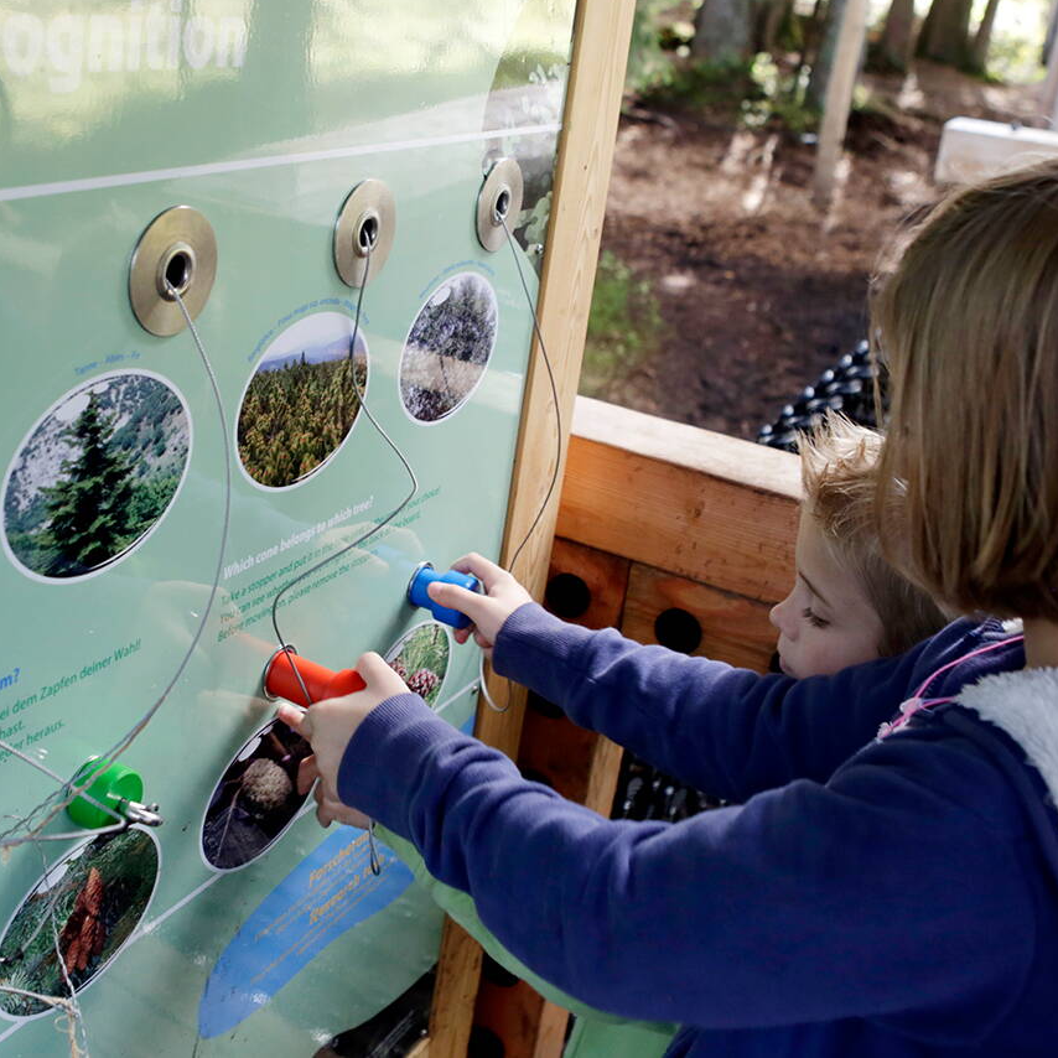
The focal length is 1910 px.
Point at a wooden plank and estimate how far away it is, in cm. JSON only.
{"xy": [682, 499], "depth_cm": 154.5}
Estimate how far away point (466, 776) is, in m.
1.119
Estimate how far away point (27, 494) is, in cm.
100.5
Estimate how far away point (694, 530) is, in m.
1.542
